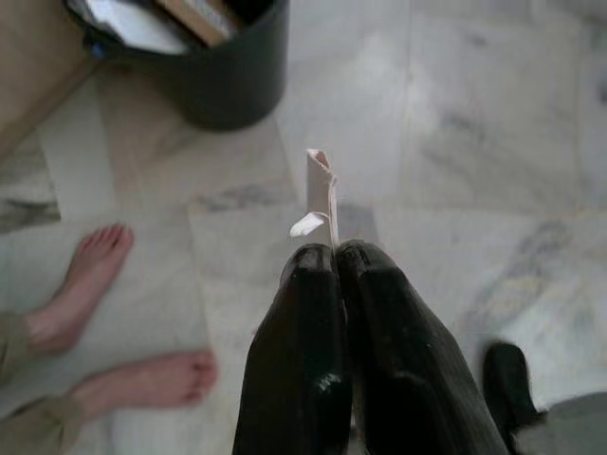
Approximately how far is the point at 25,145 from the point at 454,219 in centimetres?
86.2

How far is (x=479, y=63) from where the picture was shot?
789 mm

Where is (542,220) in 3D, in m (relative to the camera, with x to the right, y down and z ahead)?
(0.426, -0.011, 0.691)

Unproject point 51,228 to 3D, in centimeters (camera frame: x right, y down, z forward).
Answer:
(-48.4, 0.5, 72.6)

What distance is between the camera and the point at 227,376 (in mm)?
643

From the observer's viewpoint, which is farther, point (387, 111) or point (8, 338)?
point (387, 111)

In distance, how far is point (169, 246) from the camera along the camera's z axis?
27.44 inches

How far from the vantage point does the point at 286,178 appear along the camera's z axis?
71.5 cm

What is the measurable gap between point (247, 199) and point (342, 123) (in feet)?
0.762

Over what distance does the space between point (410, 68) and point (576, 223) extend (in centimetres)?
42.4

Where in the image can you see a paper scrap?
(321,194)

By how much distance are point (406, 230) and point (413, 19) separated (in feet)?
1.493

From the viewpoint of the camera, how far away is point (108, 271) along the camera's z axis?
674 mm

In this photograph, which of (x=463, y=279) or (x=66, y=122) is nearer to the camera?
(x=463, y=279)

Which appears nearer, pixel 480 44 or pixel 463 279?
pixel 463 279

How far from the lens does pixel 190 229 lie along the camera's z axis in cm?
70.2

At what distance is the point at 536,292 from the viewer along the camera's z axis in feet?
2.179

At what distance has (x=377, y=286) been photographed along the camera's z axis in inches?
2.72
